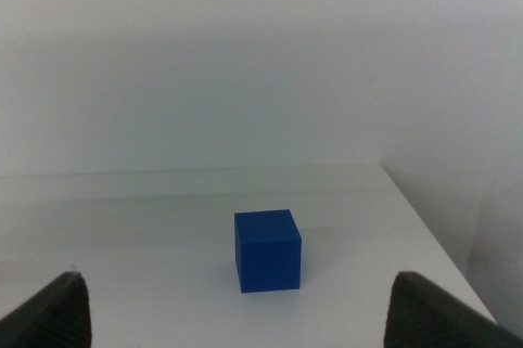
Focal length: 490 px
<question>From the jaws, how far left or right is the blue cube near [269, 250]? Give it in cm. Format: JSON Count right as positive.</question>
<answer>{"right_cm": 3.8}</answer>
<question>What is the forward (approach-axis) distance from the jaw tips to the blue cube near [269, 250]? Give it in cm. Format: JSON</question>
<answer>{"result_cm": 25.0}</answer>
